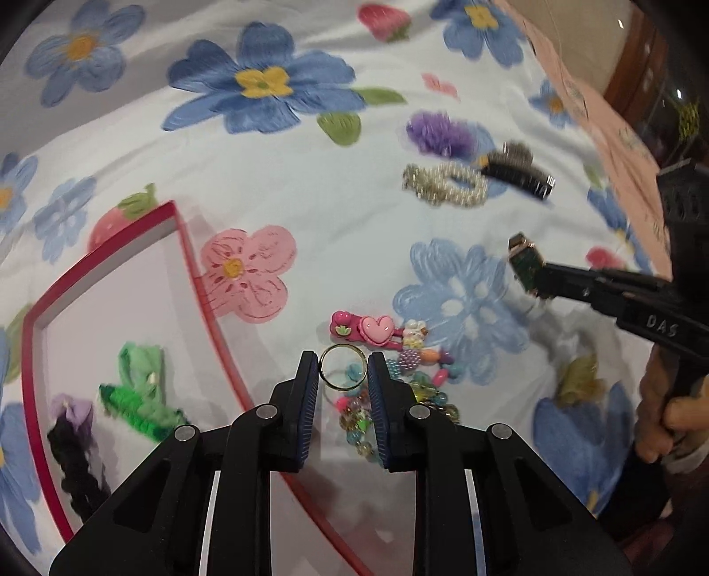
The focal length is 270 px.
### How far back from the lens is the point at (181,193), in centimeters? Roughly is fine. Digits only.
20

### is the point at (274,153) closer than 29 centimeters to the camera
Yes.

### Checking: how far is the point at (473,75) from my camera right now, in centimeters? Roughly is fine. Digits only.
37

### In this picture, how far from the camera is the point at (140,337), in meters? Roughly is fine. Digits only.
0.15

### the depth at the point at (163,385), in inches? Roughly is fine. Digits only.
5

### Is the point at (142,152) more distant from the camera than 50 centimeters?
No.

